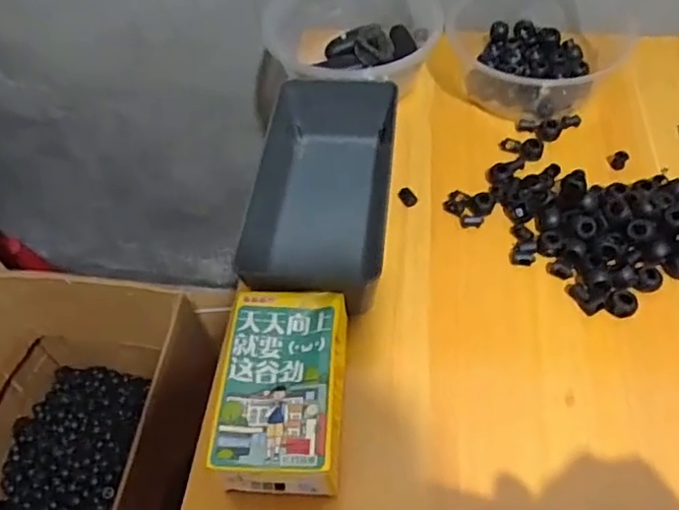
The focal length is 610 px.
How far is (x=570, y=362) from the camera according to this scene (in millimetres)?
367

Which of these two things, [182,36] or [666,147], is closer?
[666,147]

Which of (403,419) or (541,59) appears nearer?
(403,419)

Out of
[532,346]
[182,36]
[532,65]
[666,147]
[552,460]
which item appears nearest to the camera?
[552,460]

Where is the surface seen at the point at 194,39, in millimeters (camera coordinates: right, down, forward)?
(-152, -225, 633)

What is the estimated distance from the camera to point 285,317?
0.35 m

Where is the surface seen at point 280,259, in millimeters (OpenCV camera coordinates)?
(-41, 3, 422)

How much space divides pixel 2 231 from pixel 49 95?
0.35m

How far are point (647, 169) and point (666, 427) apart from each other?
204 mm

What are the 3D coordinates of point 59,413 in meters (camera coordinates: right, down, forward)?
(-0.402, 0.227, 0.869)

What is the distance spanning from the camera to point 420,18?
55.9cm

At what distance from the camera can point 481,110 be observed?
508 mm

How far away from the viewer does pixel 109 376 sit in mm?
920

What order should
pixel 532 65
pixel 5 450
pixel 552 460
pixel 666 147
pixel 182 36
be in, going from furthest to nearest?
1. pixel 5 450
2. pixel 182 36
3. pixel 532 65
4. pixel 666 147
5. pixel 552 460

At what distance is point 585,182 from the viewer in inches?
17.23

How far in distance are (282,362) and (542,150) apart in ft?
0.89

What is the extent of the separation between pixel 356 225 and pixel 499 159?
0.411 feet

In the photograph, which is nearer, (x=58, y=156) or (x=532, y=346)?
(x=532, y=346)

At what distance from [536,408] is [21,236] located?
930 millimetres

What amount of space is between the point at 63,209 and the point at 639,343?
842 mm

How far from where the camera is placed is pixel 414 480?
1.089 ft

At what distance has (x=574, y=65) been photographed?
515 mm

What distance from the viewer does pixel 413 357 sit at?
0.37 meters
